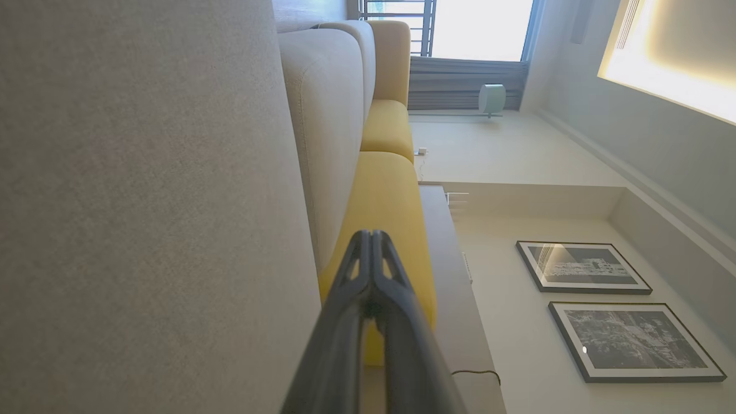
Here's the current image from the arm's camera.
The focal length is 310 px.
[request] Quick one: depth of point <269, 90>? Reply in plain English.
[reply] I'd say 0.31 m.
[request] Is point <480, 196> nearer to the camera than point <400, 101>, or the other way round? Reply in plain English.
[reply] It looks like point <480, 196> is nearer.
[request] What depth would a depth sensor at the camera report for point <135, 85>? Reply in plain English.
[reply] Maybe 0.15 m.
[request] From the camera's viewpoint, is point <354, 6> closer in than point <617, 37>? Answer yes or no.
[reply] No.
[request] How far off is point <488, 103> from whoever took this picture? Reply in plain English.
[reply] Somewhere near 3.02 m.
